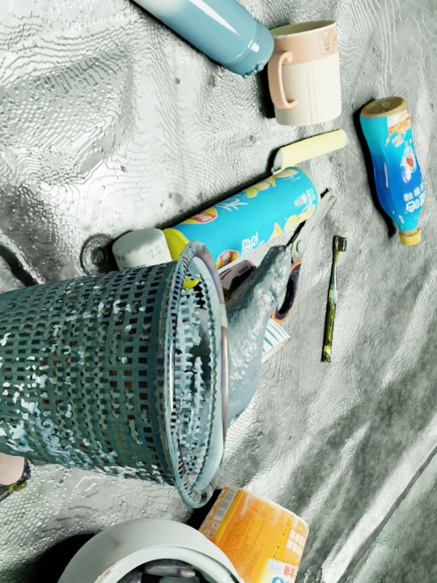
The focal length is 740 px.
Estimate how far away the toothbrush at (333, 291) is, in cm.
105.4
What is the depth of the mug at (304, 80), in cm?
86.6
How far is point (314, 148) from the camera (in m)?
0.954
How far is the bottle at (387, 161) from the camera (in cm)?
104.8
